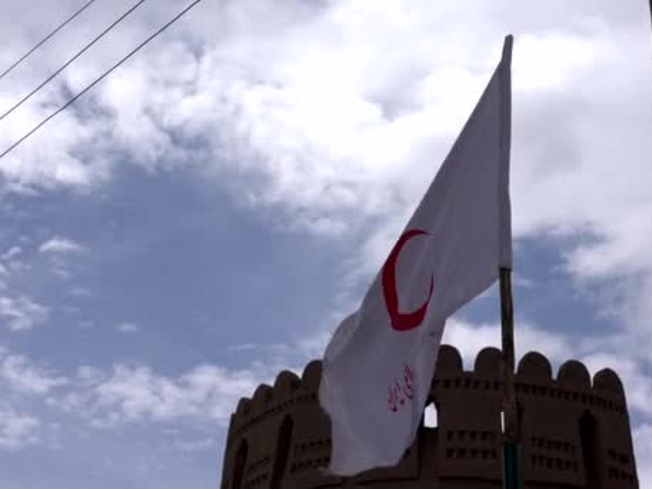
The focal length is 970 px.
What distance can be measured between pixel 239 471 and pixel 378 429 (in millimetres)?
18645

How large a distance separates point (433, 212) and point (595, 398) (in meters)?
15.9

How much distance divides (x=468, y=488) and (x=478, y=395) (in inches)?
80.4

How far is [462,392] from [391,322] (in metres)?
14.1

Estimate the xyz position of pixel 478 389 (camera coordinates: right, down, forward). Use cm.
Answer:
(335, 320, 2116)

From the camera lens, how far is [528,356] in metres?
21.9

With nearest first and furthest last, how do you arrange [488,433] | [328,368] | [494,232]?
[494,232] → [328,368] → [488,433]

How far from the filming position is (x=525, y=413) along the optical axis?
2111 centimetres

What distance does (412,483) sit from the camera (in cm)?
2054

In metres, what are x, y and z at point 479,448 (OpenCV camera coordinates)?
(3.28, 4.35, 20.49)

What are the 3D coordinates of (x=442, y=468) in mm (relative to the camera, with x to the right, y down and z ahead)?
(2469, 4741, 20386)

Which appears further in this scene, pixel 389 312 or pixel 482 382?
pixel 482 382

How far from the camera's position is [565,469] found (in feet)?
67.8

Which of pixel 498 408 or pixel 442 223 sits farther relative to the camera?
pixel 498 408

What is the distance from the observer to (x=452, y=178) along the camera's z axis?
7.33 meters

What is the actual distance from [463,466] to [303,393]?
4.53m

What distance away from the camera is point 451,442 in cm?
2064

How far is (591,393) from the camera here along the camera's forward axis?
21946mm

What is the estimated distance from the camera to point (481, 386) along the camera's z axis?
21.2 metres

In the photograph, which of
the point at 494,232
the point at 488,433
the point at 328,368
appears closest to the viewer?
the point at 494,232

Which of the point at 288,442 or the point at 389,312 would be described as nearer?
the point at 389,312

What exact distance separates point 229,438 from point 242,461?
1.12 metres

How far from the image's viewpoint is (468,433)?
20675mm
